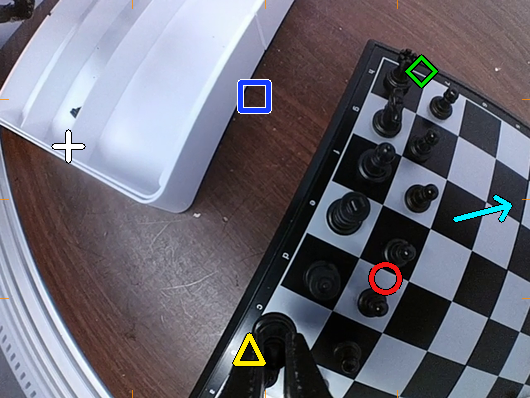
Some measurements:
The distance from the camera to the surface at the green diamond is 158 millimetres.
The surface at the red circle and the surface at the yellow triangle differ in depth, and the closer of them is the surface at the yellow triangle.
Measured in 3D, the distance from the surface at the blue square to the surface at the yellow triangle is 160 millimetres.
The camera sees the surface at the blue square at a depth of 187 millimetres.
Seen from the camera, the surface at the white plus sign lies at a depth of 168 millimetres.
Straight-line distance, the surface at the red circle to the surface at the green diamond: 136 millimetres.
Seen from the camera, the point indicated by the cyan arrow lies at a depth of 133 millimetres.
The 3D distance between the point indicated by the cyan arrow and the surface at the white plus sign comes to 304 millimetres.
